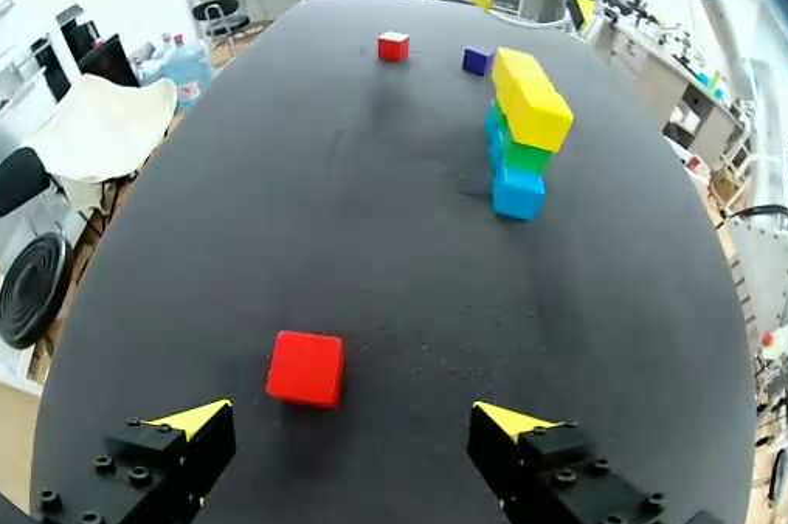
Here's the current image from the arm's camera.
Depth-wise, of the yellow cube @ (537, 110) and the blue cube @ (518, 191), the nearer is the yellow cube.
From the lens, the red cube @ (309, 361) is about 6 inches away.
